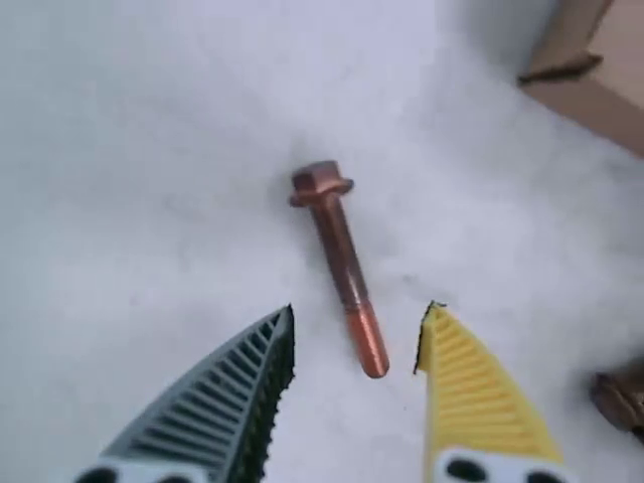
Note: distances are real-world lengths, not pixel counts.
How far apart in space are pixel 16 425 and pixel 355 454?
12.7 centimetres

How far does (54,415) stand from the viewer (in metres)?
0.17

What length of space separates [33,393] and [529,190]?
192 millimetres

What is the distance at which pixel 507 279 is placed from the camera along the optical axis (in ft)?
0.54

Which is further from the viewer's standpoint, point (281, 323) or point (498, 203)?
point (498, 203)

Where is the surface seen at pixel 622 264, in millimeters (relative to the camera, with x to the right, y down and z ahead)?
(107, 8, 163)

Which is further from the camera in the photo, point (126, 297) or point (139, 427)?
point (126, 297)

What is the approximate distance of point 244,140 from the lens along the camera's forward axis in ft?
0.50

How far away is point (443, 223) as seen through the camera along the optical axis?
15.9 centimetres

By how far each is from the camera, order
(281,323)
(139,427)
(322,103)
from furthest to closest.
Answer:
1. (322,103)
2. (281,323)
3. (139,427)

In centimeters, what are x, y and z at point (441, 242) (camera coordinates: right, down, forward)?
(4.2, 0.0, 16.0)

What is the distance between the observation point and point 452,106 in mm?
152

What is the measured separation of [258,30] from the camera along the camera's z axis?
0.14 m

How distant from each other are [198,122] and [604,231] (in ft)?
0.48

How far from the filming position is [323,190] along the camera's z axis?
0.471 feet

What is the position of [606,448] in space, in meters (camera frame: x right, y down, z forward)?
(0.110, 0.080, 0.176)

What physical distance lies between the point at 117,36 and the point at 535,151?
0.467 feet

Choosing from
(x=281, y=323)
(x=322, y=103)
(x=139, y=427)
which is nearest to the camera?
(x=139, y=427)

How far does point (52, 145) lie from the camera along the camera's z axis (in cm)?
15.0

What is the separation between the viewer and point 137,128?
0.492 ft

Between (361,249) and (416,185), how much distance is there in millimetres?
29

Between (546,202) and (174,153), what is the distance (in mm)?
129

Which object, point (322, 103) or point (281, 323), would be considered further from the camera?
point (322, 103)
